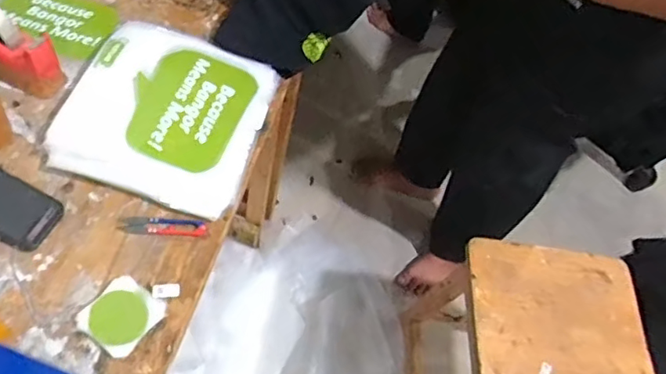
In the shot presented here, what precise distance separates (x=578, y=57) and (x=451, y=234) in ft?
1.562

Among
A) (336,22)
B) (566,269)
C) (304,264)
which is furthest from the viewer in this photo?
(304,264)

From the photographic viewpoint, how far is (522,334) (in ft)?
3.355

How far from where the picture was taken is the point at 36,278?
0.680 m

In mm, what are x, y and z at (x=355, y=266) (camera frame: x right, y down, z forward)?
(52, 215, 1575)

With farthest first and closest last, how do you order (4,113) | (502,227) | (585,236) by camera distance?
1. (585,236)
2. (502,227)
3. (4,113)

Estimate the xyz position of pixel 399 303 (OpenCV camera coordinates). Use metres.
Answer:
(0.157, 0.291, 1.474)

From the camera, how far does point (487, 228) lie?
4.385ft

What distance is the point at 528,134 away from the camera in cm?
114.2

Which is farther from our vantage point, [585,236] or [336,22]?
[585,236]

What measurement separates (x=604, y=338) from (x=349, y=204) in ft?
2.539

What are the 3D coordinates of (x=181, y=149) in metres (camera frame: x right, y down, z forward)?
(-0.212, -0.051, 0.775)

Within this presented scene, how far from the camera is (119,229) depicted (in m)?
0.732

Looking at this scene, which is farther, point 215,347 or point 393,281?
point 393,281

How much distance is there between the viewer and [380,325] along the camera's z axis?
1454 mm

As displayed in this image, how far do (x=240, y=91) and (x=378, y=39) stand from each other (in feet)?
3.843

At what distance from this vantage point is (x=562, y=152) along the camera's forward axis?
3.663 feet

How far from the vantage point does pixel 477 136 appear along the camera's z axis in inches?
48.81

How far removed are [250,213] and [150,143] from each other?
26.48 inches

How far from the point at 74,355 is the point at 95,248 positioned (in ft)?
0.452

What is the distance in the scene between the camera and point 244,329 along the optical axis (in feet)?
4.444

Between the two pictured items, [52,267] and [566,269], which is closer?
[52,267]

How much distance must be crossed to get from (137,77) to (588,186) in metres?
1.455
